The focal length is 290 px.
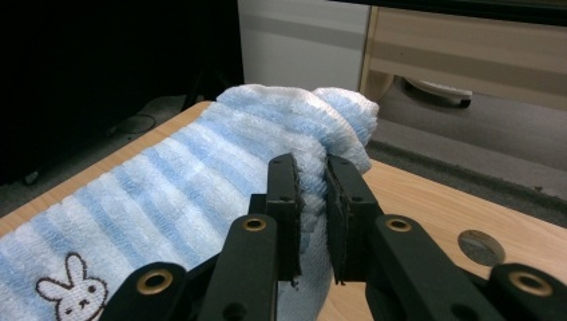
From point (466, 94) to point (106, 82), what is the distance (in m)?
1.845

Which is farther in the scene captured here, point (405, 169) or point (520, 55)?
point (405, 169)

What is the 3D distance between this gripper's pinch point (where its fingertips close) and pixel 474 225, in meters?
0.354

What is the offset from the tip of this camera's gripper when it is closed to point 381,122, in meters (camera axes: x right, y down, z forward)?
(0.524, -0.210, 1.453)

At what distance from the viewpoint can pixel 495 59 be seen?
3.558 feet

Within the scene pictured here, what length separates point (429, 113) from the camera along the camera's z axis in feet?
5.298

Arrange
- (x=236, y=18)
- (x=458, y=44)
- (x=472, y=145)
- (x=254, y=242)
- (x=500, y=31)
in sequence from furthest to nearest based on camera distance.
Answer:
(x=472, y=145), (x=236, y=18), (x=458, y=44), (x=500, y=31), (x=254, y=242)

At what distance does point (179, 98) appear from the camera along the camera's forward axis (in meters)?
1.834

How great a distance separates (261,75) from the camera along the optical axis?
1.659 metres

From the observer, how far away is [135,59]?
1.425 m

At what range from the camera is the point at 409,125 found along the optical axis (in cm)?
153.5

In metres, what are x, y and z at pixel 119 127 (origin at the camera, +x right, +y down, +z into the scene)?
(-0.918, -0.182, 1.627)

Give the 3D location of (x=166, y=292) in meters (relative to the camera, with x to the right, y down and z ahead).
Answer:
(-0.021, 0.024, 0.052)

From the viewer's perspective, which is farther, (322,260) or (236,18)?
(236,18)

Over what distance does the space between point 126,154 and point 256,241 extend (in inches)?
20.03

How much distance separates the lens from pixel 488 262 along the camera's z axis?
0.328 metres

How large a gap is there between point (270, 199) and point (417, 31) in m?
1.326

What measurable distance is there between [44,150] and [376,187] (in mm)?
1415

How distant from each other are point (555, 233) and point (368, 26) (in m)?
1.093

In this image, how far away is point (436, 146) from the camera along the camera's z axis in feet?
4.586

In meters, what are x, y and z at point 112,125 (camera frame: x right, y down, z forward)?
(-0.852, -0.176, 1.449)

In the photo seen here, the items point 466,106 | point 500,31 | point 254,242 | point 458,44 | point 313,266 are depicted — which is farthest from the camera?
point 466,106

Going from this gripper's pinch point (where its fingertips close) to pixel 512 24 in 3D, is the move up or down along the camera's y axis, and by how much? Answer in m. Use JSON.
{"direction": "up", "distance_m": 0.478}

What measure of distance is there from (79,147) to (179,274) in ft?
5.268

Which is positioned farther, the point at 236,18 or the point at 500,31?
the point at 236,18

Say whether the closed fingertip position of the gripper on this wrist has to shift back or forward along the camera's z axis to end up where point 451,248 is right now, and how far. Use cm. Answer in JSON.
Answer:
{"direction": "forward", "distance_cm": 23.0}

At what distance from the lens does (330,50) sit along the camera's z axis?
1.364 metres
